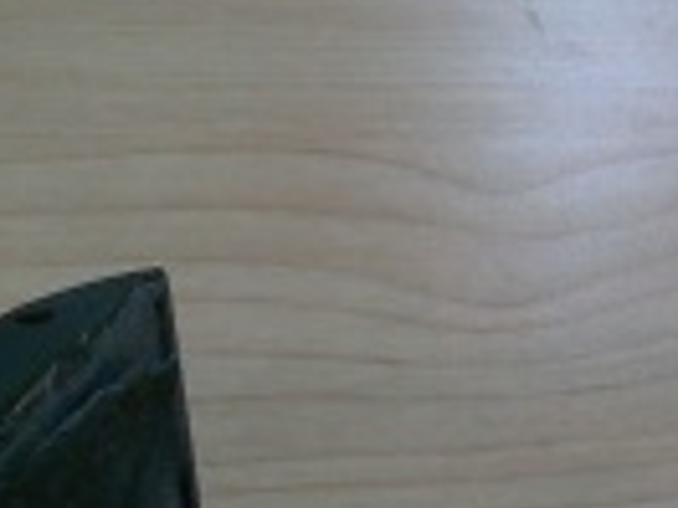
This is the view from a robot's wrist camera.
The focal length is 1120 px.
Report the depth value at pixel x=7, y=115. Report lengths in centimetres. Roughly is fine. Somewhere near 18 centimetres.
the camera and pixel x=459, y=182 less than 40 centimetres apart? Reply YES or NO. YES
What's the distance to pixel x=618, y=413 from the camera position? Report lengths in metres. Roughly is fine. 0.14 metres.
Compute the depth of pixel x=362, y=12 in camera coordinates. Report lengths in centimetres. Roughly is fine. Close to 21 centimetres.
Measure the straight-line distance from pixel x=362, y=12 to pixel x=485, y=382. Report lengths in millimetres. Roughly 88 millimetres.
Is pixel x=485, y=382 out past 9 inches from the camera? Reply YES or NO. NO
